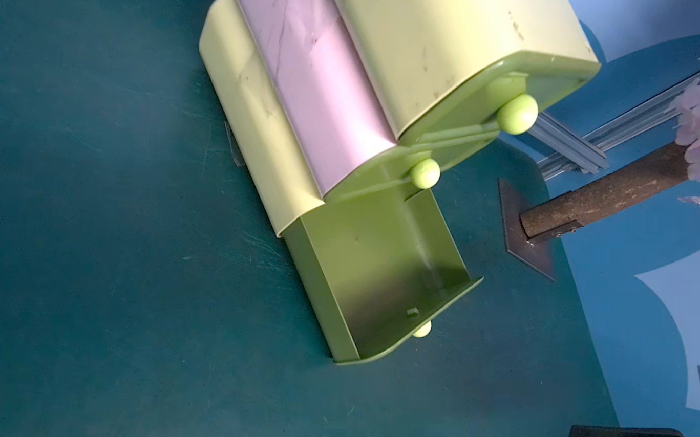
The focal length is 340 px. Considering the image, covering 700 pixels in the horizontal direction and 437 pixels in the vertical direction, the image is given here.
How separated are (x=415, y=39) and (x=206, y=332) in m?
0.228

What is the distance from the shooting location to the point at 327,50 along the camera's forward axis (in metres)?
0.227

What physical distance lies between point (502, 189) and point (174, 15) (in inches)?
21.53

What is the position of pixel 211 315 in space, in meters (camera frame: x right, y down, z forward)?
(-0.110, 0.072, 0.254)

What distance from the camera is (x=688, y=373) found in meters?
0.611

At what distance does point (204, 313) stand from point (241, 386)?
0.196 ft

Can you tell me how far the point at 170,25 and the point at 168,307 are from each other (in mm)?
261

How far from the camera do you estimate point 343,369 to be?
0.312m

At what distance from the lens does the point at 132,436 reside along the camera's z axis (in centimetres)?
19.6

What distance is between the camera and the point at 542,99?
27.8cm

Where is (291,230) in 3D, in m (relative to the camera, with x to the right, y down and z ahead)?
(-0.053, 0.011, 0.296)

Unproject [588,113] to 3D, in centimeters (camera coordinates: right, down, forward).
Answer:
(46.4, -19.1, 76.0)

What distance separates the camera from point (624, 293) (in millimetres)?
688

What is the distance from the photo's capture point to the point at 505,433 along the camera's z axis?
0.420 metres

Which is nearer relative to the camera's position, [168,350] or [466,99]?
[466,99]

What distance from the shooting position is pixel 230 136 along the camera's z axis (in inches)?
12.83

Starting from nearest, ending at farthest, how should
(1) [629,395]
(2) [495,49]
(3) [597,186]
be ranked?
1. (2) [495,49]
2. (3) [597,186]
3. (1) [629,395]

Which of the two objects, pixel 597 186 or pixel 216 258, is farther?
pixel 597 186

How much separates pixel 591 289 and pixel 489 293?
1.095 feet

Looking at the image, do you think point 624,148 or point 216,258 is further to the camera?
point 624,148

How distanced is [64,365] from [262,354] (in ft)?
0.441

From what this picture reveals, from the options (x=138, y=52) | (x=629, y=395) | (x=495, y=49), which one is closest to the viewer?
(x=495, y=49)

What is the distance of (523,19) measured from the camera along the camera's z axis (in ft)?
0.645
